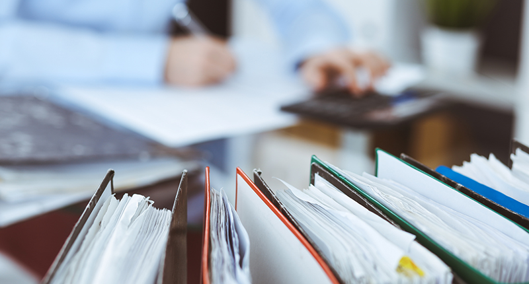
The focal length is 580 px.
the white flower pot width (real) ... 4.3 inches
